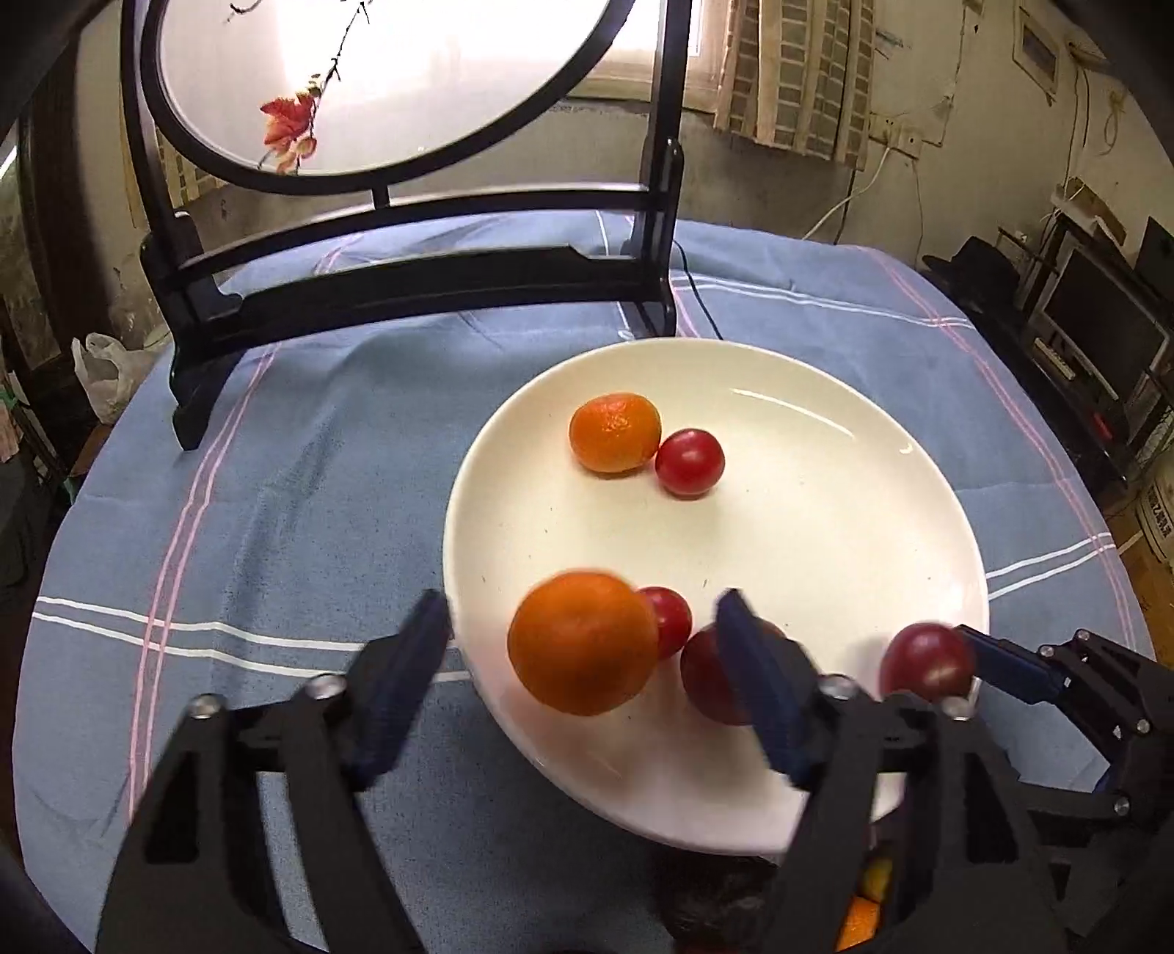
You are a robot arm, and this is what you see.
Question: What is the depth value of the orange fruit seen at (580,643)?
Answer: Maybe 0.11 m.

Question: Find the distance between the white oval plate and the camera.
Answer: Maybe 0.20 m.

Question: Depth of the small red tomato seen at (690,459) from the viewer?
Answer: Depth: 0.20 m.

